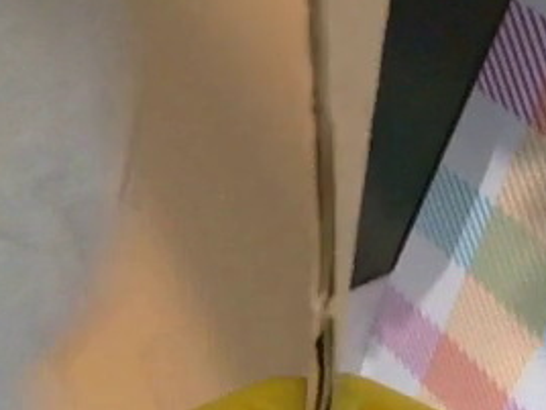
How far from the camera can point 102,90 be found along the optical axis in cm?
44.4

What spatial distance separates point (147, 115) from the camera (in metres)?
0.458

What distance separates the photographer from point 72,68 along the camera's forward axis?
0.423 meters

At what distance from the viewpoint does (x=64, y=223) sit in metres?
0.494

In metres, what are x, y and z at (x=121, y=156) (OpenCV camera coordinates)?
(-0.091, -0.030, 0.486)

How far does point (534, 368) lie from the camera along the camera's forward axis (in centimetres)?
72.1

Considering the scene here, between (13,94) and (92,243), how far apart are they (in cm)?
13.9

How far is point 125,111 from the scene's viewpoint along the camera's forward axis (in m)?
0.465

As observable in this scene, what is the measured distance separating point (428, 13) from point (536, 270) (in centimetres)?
29.7

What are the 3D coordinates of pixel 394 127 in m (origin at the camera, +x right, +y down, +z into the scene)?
(0.081, -0.052, 0.526)

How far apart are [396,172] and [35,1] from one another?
0.284 metres

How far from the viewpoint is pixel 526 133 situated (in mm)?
632

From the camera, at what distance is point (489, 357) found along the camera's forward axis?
2.511ft

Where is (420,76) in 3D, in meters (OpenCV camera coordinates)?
(0.095, -0.083, 0.507)

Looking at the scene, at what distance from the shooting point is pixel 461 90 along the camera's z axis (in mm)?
550
